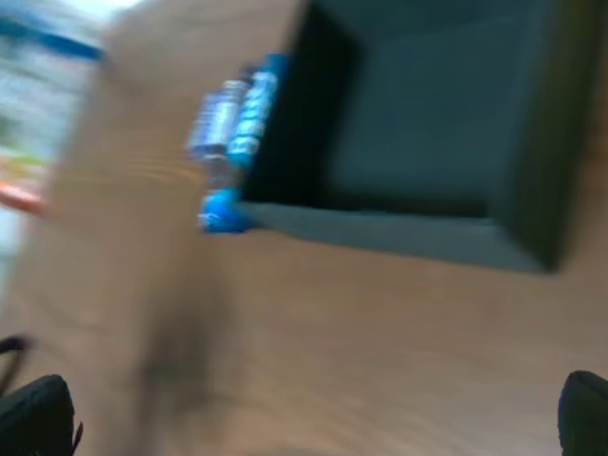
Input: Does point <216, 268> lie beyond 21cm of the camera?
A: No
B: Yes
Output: B: Yes
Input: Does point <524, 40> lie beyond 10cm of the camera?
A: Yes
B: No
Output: A: Yes
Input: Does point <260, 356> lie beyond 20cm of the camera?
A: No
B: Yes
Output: B: Yes
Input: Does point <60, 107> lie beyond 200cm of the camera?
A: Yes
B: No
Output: B: No
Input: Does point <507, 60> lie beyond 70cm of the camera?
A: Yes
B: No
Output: B: No
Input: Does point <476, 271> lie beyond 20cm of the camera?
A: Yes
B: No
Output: A: Yes
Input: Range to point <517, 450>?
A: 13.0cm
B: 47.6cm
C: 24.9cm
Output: C: 24.9cm
